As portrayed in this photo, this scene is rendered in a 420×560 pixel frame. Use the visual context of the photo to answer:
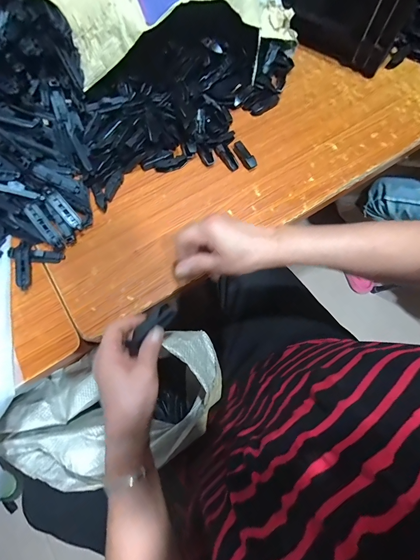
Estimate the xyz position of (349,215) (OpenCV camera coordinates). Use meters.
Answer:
(0.492, -0.228, 0.999)

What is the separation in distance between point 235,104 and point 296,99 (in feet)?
0.361

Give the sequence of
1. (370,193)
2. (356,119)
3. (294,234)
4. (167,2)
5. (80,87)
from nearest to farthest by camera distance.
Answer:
1. (294,234)
2. (167,2)
3. (80,87)
4. (356,119)
5. (370,193)

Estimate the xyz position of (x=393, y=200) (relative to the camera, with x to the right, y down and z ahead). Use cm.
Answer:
(44.8, -19.4, 69.4)

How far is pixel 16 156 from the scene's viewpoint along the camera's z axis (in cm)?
41.5

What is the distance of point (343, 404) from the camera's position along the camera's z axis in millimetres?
231

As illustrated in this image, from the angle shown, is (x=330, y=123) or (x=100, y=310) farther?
(x=330, y=123)

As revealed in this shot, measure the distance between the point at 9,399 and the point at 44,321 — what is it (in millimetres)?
104

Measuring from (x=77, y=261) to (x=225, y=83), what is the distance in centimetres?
38.0

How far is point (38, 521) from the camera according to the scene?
47.1 cm

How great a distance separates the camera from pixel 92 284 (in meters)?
0.409

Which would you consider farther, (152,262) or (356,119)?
(356,119)

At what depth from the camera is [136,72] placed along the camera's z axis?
1.516 feet

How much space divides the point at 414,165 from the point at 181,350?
0.676 meters

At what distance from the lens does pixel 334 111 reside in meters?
0.494

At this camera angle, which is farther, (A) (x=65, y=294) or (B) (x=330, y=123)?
(B) (x=330, y=123)

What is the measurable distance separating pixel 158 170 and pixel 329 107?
0.319 meters

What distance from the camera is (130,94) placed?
1.479ft

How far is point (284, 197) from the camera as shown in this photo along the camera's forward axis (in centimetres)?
44.9

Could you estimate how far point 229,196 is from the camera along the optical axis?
452mm

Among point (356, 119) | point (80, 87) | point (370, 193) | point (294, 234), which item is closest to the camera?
point (294, 234)

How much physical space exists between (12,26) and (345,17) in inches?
19.38

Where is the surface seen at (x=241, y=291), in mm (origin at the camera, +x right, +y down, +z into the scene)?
(59, 22, 533)
